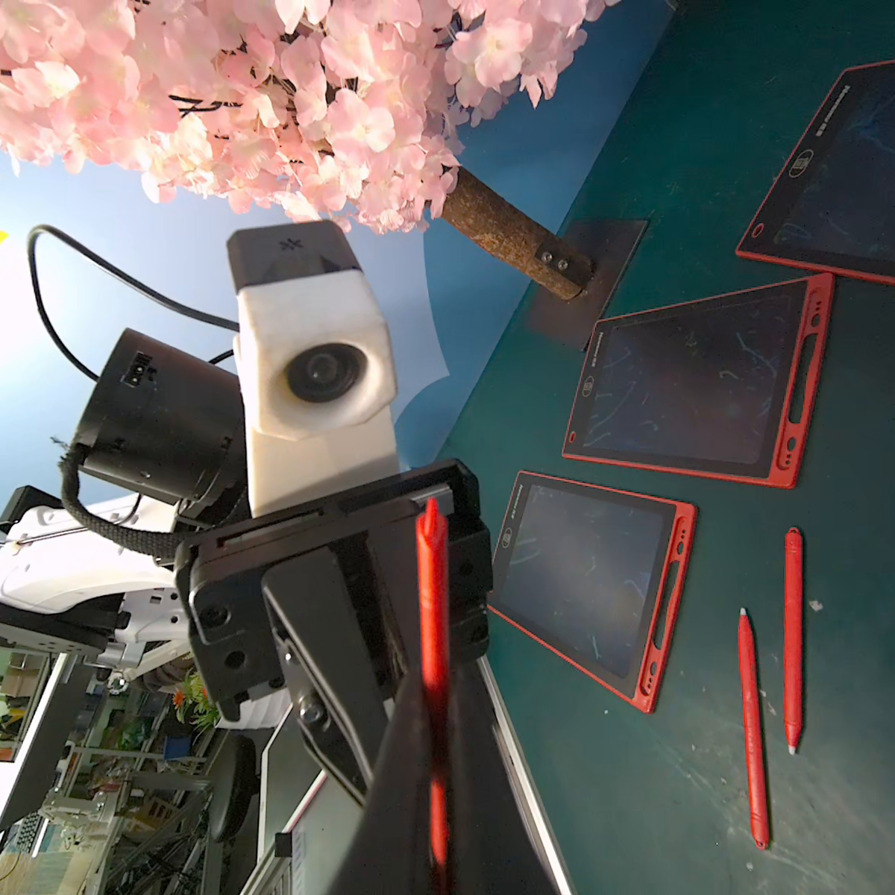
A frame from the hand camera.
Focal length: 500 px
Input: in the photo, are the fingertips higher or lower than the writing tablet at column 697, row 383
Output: lower
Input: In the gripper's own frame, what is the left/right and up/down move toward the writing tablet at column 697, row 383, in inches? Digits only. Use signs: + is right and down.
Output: (+9, +3)
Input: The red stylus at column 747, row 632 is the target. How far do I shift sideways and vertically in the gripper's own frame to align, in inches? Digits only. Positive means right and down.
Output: (+8, +7)
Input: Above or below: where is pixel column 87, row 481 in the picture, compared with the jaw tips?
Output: above
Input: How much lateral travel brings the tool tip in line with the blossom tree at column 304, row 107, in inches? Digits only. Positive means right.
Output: -4
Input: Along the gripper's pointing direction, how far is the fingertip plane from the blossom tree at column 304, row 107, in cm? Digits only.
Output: 38
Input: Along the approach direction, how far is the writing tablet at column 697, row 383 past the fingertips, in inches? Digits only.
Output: 12
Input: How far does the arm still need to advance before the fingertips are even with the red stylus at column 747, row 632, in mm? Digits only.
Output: 168
